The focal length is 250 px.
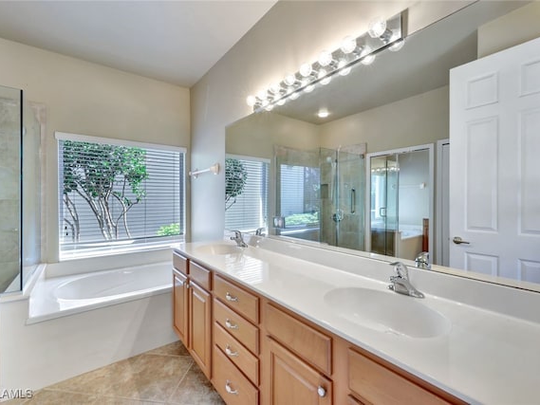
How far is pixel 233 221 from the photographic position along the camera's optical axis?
2.32 meters

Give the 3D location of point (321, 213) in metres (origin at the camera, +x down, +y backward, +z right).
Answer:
(0.07, -1.62, 0.33)

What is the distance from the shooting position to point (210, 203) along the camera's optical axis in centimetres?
269

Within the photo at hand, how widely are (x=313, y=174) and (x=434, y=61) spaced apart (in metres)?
0.84

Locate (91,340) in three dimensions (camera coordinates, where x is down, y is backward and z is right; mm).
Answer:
(1054, -1907, -1355)

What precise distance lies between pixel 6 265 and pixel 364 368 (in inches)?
112

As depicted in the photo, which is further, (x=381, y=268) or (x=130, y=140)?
(x=130, y=140)

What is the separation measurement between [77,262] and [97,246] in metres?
0.22

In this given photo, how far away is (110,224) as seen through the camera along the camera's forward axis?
271cm

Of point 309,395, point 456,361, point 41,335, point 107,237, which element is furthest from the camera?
point 107,237

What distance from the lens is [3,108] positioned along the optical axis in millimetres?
2107

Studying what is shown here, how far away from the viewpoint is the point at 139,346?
2.09 m

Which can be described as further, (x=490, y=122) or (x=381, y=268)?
(x=381, y=268)

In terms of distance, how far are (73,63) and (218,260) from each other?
252cm

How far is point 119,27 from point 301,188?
1.99m

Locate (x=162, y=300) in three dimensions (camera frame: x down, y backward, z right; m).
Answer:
(0.86, -2.20, -0.94)

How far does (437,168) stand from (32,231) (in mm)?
3027

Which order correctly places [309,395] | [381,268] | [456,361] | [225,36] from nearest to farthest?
[456,361]
[309,395]
[381,268]
[225,36]

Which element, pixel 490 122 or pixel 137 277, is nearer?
pixel 490 122

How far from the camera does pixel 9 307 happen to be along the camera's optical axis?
165 cm

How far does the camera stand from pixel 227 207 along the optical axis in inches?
94.0

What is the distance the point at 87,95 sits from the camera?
2550 mm

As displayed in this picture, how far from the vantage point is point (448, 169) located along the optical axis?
1026 millimetres
